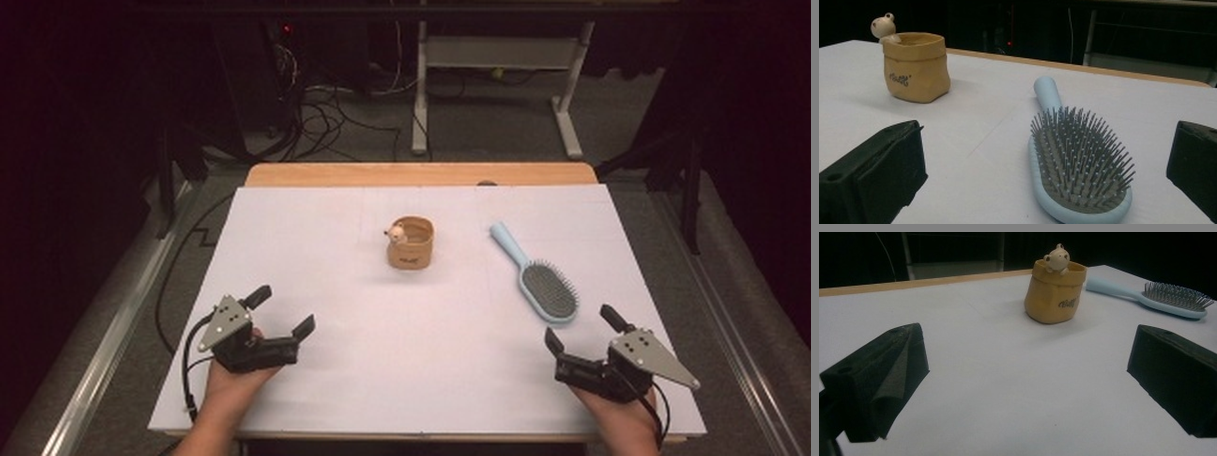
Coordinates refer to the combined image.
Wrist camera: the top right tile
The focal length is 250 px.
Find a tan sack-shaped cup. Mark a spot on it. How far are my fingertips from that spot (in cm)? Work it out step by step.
Where the fingertips would meet: pixel (1044, 136), depth: about 11.2 cm
Tan sack-shaped cup: pixel (916, 67), depth: about 30.3 cm
Forward = object depth - fingertip depth = 30.3 - 11.2 = 19.1 cm
Right of the fingertips: about -14.0 cm
Down from the fingertips: about -7.3 cm
Distance = sqrt(forward^2 + right^2 + down^2) = sqrt(19.1^2 + (-14.0)^2 + (-7.3)^2) = 24.8 cm
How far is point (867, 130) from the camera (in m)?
0.271
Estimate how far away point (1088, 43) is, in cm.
162.7
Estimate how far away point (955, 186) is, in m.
0.201
